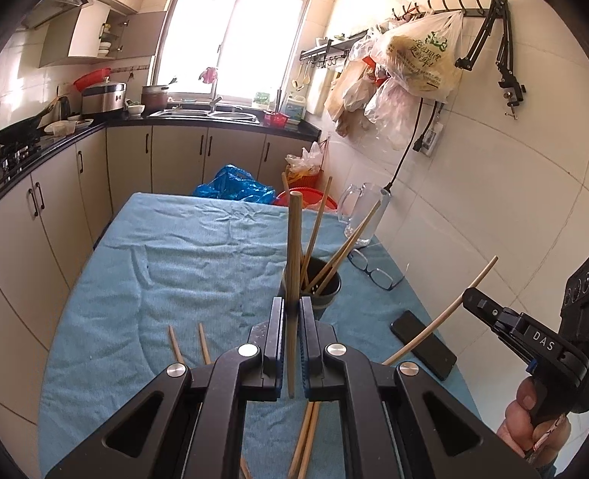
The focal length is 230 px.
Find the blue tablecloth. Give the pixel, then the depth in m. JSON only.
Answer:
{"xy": [180, 264], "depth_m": 0.387}

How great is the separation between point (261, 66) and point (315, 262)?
6.308ft

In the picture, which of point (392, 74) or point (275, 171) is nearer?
point (392, 74)

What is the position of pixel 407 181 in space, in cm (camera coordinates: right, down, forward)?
(38.2, -19.6, 71.1)

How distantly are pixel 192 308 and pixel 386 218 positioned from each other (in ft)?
2.36

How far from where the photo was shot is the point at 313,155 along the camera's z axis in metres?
1.24

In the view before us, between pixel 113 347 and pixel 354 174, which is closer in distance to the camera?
pixel 113 347

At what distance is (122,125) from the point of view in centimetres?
103.4

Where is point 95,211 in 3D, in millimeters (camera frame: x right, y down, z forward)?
(-1275, -186, 1087)

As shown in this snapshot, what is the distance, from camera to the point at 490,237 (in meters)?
0.42

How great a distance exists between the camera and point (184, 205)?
54.2 cm

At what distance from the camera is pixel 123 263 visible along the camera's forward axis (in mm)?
339

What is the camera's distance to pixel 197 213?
529 mm

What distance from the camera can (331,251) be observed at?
1.789 ft

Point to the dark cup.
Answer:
(324, 290)

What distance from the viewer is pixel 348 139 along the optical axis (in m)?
1.08

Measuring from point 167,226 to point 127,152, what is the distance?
1182mm

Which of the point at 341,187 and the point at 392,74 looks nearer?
the point at 392,74

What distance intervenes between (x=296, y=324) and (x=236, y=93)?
2.03 meters
